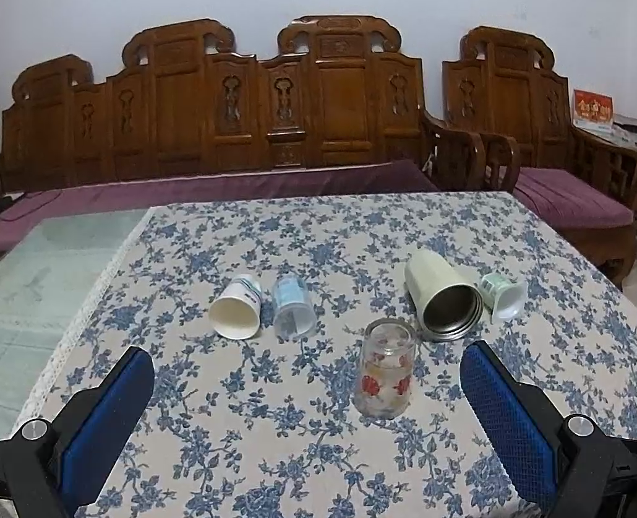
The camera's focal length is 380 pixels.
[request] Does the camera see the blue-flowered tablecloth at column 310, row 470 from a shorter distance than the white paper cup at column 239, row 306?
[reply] yes
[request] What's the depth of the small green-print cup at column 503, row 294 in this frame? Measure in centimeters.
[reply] 51.1 cm
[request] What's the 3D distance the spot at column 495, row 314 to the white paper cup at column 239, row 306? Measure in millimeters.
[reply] 370 mm
